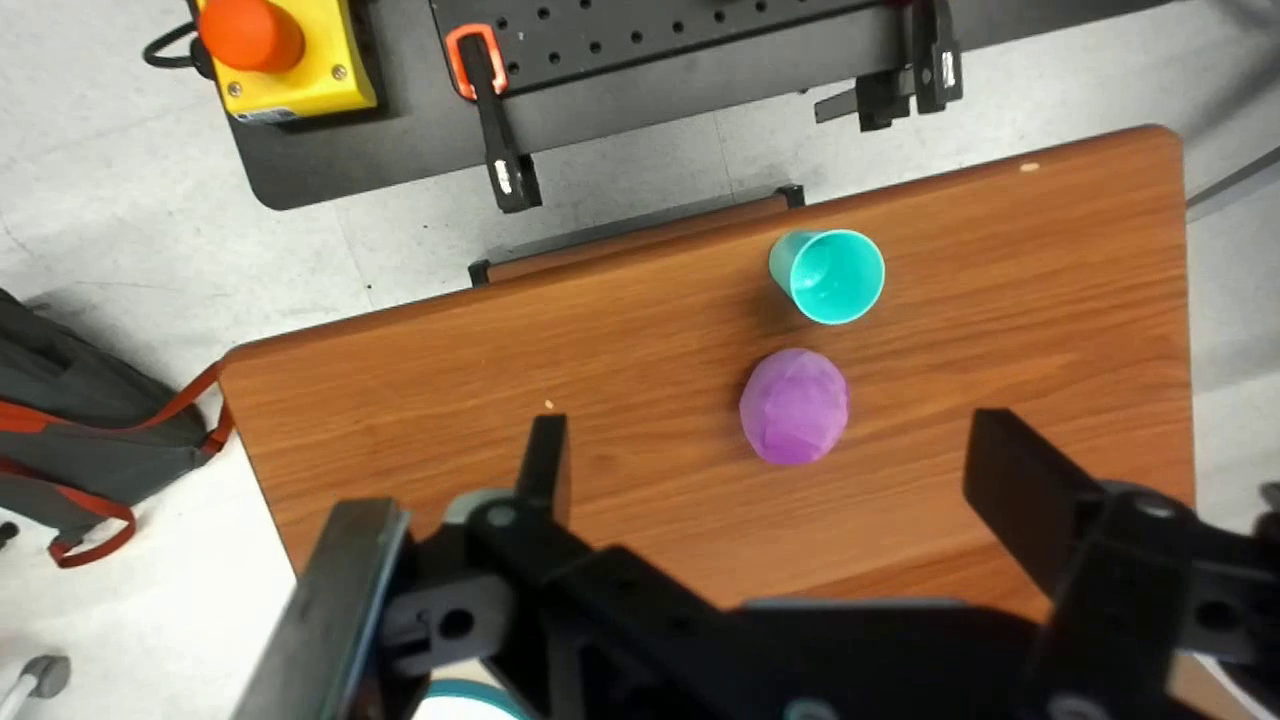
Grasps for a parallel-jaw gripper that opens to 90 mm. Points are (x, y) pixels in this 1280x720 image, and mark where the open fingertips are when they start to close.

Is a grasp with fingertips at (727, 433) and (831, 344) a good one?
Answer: Yes

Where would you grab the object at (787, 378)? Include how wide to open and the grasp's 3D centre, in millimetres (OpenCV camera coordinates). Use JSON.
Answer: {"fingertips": [[733, 445], [843, 352]], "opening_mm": 89, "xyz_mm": [89, 23, 456]}

